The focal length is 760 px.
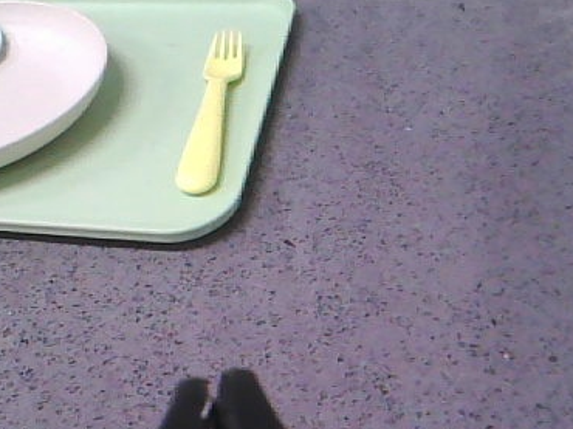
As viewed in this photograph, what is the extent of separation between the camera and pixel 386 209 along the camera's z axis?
15.18 inches

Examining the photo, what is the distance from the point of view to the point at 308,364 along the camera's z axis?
315 mm

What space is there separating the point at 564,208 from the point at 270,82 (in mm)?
179

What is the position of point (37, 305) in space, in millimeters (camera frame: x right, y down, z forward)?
(-116, 43, 346)

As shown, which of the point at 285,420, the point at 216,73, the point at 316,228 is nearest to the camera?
the point at 285,420

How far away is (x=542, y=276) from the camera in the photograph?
34.8 cm

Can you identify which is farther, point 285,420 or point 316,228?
point 316,228

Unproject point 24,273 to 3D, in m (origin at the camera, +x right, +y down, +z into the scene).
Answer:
(-0.128, 0.029, 0.362)

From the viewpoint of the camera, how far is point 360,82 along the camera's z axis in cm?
47.7

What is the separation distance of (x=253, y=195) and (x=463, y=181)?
107 millimetres

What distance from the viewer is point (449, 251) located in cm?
36.2

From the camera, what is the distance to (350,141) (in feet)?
1.415

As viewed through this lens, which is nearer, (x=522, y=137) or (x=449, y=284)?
(x=449, y=284)

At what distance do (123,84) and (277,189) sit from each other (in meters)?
0.150

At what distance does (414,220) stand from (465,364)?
87 millimetres

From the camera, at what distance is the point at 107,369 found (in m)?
0.317

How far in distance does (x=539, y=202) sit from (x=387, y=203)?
71mm

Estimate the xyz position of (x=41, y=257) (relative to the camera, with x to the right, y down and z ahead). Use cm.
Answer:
(-12.2, 2.2, 37.0)

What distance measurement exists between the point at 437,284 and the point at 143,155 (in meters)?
0.181

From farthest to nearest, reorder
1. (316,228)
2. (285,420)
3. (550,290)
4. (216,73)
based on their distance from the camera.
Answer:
(216,73) → (316,228) → (550,290) → (285,420)

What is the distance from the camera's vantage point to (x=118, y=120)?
17.98 inches

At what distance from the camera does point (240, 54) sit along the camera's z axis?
497 millimetres

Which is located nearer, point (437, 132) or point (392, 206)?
point (392, 206)
